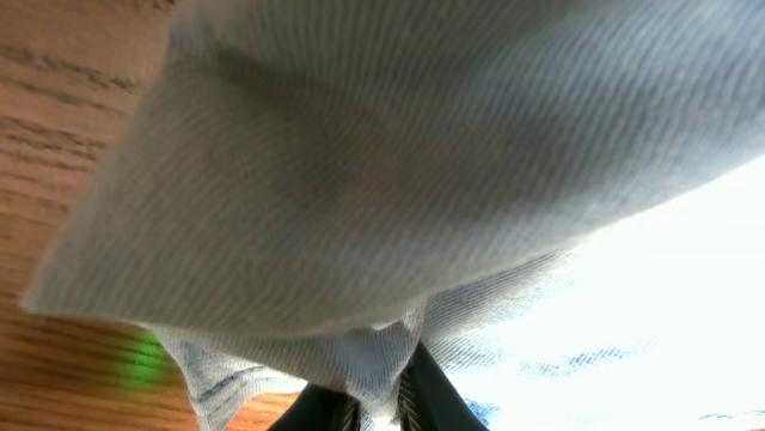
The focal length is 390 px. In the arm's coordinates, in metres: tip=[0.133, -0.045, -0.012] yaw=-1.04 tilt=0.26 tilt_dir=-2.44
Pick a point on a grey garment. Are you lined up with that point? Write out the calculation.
Grey garment: pixel (373, 150)
Going straight down, the gripper lands at: (380, 347)
Gap right in the image: about -0.001 m
Gap up in the image: about 0.058 m
Image right, in the arm's axes = (cos(yaw), sin(yaw)) = (cos(-1.04), sin(-1.04)) = (0.506, -0.862)
Image up, in the arm's axes = (-sin(yaw), cos(yaw)) = (0.862, 0.506)
Move = gap right * image right + gap up * image up = -0.001 * (0.506, -0.862) + 0.058 * (0.862, 0.506) = (0.049, 0.030) m
New position = tip + move = (0.133, -0.045) + (0.049, 0.030) = (0.182, -0.015) m
Distance to move = sqrt(0.049^2 + 0.030^2) = 0.057 m
Lined up (within 0.02 m)? 0.057 >= 0.02, so no
